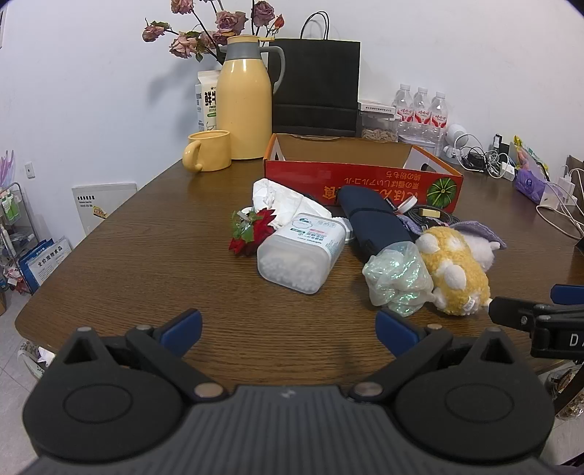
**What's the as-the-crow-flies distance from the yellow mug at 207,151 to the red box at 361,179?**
Somewhere around 0.336 m.

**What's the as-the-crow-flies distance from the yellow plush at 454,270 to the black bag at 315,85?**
Somewhere around 0.651 m.

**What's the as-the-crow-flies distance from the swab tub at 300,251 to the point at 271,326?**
Somewhere around 0.072 m.

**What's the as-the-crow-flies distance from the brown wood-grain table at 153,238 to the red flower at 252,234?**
Somewhere around 0.153 m.

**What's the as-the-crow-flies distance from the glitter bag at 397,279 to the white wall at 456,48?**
Somewhere around 0.926 m.

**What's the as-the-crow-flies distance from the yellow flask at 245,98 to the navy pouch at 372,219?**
Somewhere around 0.441 m.

